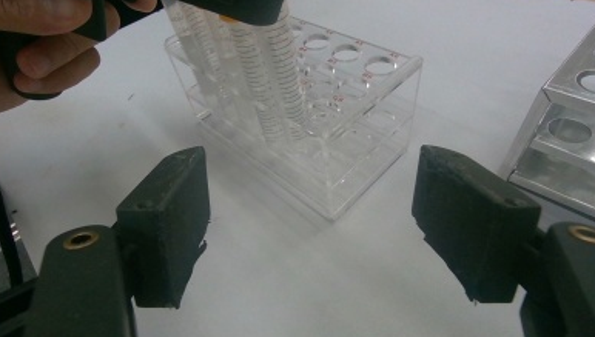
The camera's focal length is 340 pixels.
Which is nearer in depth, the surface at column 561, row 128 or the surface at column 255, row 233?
the surface at column 561, row 128
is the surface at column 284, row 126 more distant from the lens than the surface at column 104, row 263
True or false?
true
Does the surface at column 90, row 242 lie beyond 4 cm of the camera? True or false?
true
